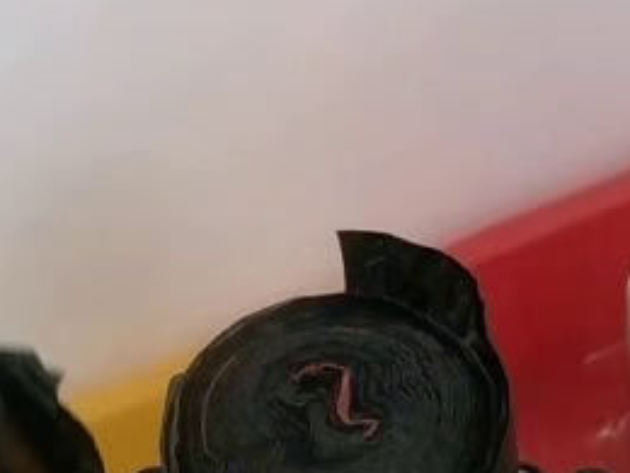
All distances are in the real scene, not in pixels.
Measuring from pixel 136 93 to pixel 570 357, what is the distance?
197mm

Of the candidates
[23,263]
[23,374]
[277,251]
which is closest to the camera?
[23,374]

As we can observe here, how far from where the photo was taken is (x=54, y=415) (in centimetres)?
20.7

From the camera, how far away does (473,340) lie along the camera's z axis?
152 millimetres

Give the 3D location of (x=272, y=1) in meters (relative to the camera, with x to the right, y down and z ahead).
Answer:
(-0.012, -0.068, 0.285)

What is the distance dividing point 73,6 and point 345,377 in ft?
0.511

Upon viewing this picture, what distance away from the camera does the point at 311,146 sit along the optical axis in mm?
310

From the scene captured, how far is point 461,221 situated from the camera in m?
0.351

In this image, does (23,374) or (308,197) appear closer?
(23,374)

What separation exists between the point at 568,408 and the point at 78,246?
0.191 meters

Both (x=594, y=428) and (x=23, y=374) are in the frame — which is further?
(x=594, y=428)

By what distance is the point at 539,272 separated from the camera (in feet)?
1.152

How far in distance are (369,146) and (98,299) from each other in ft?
0.333

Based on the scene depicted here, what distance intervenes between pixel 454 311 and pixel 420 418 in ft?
0.068

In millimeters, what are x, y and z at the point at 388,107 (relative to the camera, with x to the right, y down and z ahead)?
(24, -41, 317)

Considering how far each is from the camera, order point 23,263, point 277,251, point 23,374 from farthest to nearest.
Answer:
1. point 277,251
2. point 23,263
3. point 23,374

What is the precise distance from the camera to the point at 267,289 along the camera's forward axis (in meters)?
0.326

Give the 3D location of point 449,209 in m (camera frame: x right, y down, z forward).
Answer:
(0.048, -0.009, 0.347)

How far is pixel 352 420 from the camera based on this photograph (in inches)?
5.64

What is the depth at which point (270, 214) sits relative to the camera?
31.4cm

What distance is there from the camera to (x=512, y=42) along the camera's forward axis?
1.076 feet

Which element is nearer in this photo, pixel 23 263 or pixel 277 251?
pixel 23 263
